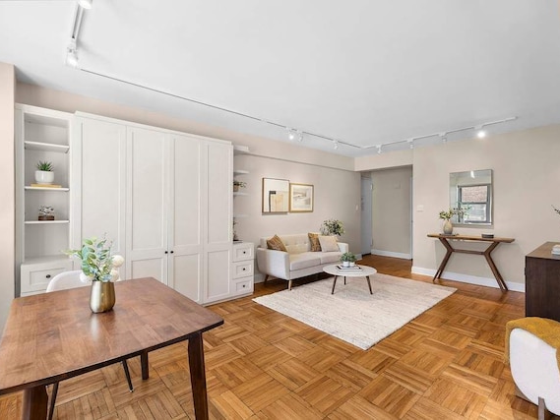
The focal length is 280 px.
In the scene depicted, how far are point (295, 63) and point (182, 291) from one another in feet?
9.29

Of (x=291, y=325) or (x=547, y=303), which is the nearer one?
(x=547, y=303)

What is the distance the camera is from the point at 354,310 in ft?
11.2

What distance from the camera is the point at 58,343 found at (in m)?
1.16

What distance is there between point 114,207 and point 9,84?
132 cm

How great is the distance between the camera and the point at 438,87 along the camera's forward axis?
2.71 meters

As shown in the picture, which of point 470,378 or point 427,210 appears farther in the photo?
point 427,210

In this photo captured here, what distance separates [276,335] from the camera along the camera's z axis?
2836 millimetres

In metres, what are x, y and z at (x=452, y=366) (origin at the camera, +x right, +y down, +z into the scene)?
(1.43, 1.29, 2.23)

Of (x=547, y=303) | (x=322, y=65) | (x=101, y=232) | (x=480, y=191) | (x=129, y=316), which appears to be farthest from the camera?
(x=480, y=191)

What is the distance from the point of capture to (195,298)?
3537 millimetres

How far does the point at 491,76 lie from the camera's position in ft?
8.07

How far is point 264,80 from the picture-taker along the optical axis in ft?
8.70

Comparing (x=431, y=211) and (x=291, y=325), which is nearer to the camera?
(x=291, y=325)

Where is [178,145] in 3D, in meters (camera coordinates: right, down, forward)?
(-1.24, -0.80, 3.46)

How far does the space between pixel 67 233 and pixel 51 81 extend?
1551 mm

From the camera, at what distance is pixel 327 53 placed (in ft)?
7.16

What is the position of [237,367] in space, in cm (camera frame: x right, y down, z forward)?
(-34, 130, 229)

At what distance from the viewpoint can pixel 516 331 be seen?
1701 mm

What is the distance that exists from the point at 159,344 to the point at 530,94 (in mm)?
4015

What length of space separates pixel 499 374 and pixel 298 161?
14.0 ft

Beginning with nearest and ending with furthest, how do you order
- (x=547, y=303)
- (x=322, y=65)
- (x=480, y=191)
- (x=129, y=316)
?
(x=129, y=316)
(x=547, y=303)
(x=322, y=65)
(x=480, y=191)

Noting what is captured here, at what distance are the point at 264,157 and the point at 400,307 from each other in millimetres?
3202
